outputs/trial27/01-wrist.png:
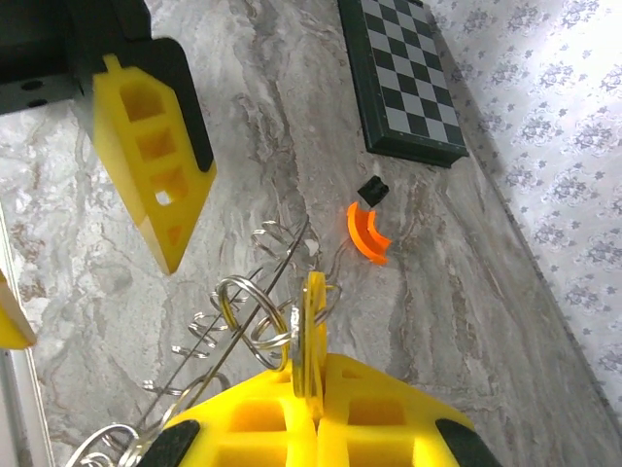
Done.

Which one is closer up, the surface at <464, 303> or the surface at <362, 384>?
The surface at <362, 384>.

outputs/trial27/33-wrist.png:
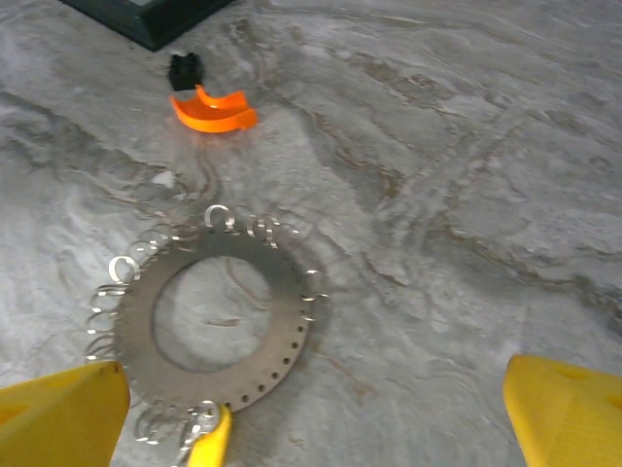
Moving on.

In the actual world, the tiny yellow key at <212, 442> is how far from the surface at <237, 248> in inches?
5.3 in.

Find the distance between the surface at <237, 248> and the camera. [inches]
11.6 in.

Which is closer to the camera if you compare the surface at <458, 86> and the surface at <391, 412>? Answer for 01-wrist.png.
The surface at <391, 412>.

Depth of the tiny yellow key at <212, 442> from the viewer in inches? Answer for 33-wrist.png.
8.6 in.

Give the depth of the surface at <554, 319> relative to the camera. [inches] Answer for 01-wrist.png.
25.1 in.

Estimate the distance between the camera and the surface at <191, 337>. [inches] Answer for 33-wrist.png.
10.3 in.

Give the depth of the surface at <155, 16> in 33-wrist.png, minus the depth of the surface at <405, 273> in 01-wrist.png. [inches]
-4.0 in.

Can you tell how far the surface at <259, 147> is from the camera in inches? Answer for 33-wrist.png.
13.7 in.

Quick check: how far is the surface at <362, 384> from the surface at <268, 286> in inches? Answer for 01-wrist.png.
13.6 in.

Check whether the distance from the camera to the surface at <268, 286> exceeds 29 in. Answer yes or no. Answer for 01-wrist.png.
No.

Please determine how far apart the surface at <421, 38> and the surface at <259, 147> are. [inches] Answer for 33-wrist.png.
9.0 in.

